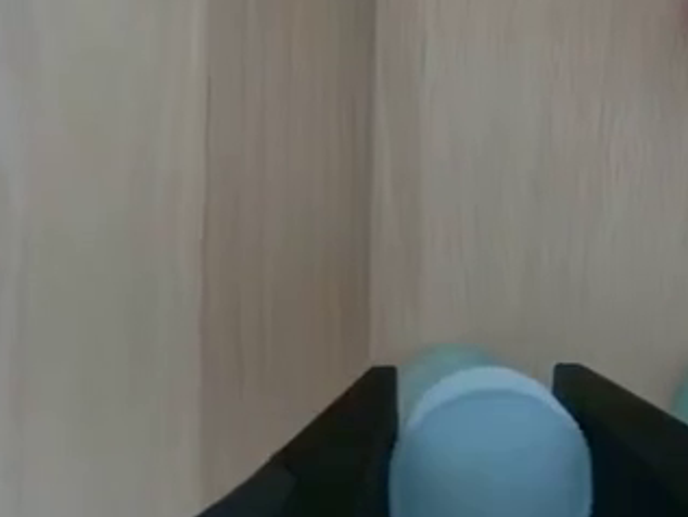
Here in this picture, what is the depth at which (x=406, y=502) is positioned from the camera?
0.081 meters

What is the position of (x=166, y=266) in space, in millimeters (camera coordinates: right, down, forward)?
(-47, 2, 194)

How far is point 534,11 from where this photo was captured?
0.143 m

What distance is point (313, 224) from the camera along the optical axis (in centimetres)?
19.1

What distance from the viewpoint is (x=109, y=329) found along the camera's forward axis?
196 millimetres

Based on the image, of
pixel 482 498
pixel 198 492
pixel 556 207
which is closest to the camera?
pixel 482 498

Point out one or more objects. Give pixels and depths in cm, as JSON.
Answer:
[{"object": "pale green bottle", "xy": [487, 478], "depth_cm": 8.1}]

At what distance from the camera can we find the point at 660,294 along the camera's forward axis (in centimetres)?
14.0

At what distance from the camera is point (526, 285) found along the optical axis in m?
0.143

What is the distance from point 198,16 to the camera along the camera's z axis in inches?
7.64

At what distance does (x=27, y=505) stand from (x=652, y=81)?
19.0 cm

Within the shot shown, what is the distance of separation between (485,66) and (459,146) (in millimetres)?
17

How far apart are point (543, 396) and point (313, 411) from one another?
11.4 centimetres

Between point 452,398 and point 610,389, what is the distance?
25 millimetres

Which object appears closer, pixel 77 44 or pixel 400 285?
pixel 400 285

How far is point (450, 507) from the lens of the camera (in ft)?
0.266

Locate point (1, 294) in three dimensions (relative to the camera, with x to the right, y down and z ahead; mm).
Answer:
(-91, 10, 199)

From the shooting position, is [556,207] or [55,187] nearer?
[556,207]
